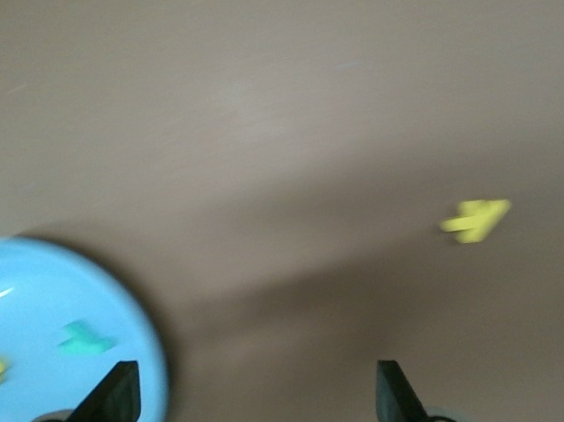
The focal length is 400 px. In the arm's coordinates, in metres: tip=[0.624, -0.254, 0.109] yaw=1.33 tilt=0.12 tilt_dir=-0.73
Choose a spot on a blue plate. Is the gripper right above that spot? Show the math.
Blue plate: pixel (29, 301)
Going straight down, the gripper lands at: (278, 276)
Offset right in the image ~ -0.175 m
Offset up in the image ~ -0.016 m
Image right, in the arm's axes = (cos(yaw), sin(yaw)) = (cos(1.33), sin(1.33)) = (0.238, 0.971)
Image up, in the arm's axes = (-sin(yaw), cos(yaw)) = (-0.971, 0.238)
Move = offset right * image right + offset up * image up = -0.175 * (0.238, 0.971) + (-0.016) * (-0.971, 0.238) = (-0.026, -0.174) m
Goal = tip + move = (0.624, -0.254) + (-0.026, -0.174) = (0.598, -0.428) m
Length of the move = sqrt((-0.026)**2 + (-0.174)**2) = 0.176 m
Lined up (within 0.02 m)? 0.176 >= 0.02, so no
